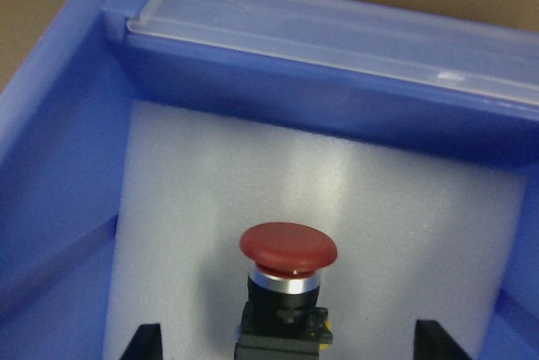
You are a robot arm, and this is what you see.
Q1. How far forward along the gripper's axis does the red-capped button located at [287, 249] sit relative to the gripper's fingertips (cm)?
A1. ~0.9 cm

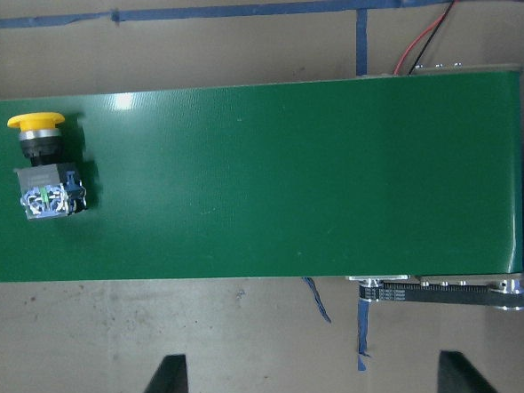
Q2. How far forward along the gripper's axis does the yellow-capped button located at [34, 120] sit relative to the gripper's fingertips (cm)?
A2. ~16.3 cm

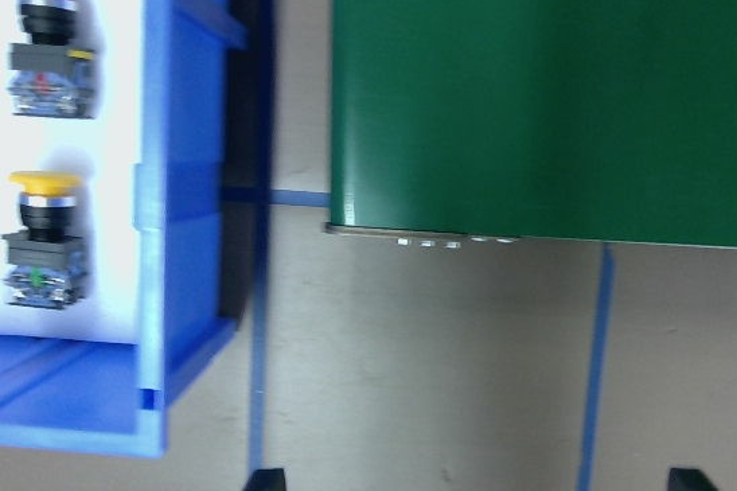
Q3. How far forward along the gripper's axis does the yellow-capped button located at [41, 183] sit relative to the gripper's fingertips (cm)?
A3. ~21.8 cm

